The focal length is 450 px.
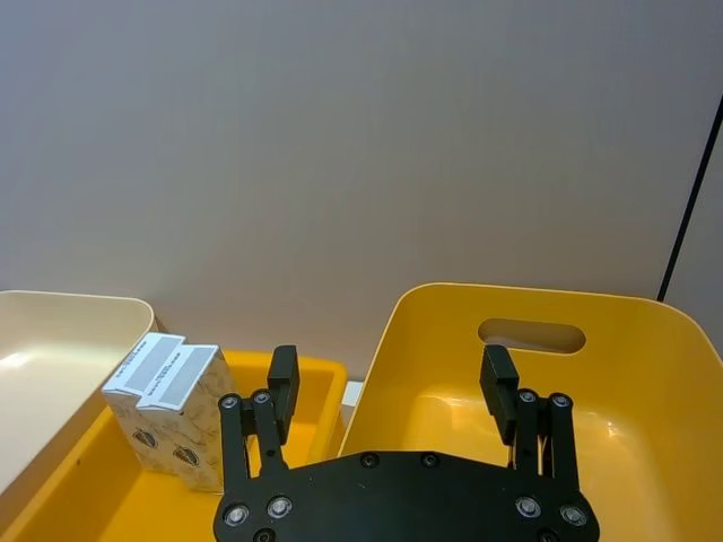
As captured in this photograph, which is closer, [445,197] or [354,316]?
[445,197]

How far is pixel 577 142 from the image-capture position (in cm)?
27.0

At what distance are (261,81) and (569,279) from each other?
25.7 cm

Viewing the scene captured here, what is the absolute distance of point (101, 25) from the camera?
11.73 inches

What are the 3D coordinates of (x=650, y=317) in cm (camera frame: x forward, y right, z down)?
(31.1, 20.3, 3.3)

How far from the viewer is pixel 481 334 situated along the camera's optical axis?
1.210 ft

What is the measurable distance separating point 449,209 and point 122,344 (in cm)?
37.7

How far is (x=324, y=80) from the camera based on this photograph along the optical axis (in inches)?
11.20

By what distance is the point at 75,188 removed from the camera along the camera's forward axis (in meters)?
0.382

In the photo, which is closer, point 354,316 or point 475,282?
point 475,282

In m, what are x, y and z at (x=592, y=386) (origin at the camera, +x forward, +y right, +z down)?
(0.356, 0.185, 0.094)

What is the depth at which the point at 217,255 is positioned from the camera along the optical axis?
0.388 meters

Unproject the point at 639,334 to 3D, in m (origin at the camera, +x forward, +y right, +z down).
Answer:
(0.319, 0.201, 0.046)

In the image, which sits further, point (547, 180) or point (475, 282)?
point (475, 282)

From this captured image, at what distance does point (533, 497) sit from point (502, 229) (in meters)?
0.228

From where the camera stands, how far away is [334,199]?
0.330 m

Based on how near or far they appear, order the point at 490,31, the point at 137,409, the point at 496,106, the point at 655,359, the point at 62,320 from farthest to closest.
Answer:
the point at 62,320 > the point at 655,359 > the point at 137,409 > the point at 496,106 > the point at 490,31

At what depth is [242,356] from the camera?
36.9cm

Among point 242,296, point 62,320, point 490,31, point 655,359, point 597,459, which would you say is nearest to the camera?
point 490,31

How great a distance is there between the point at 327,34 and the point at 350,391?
0.305 meters

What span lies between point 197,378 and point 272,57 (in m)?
0.220

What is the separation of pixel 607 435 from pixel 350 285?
9.42 inches

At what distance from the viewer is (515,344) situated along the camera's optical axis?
0.367 meters
